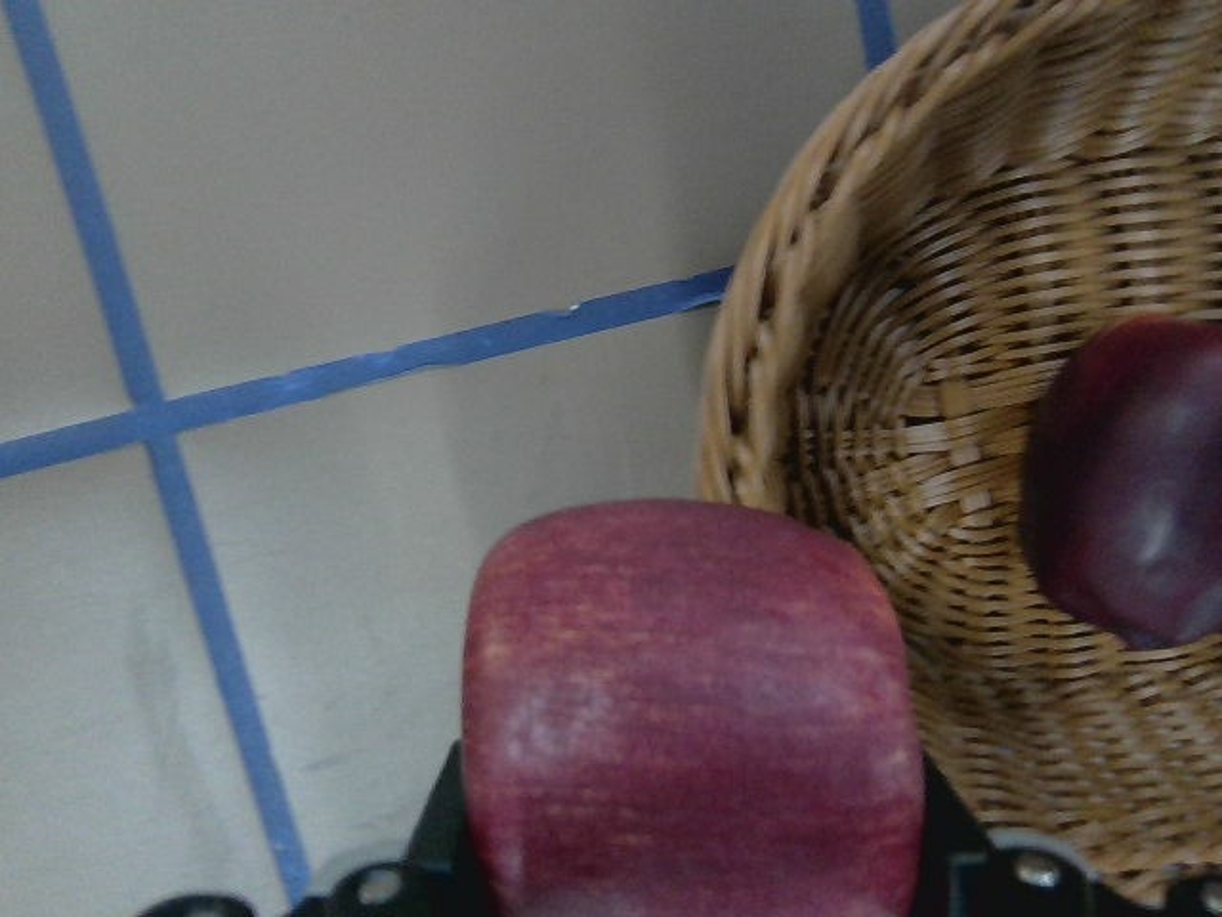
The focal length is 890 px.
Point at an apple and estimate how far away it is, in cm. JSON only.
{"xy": [694, 746], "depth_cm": 12.0}
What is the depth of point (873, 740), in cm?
12.3
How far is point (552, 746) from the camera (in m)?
0.12
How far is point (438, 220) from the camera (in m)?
0.26
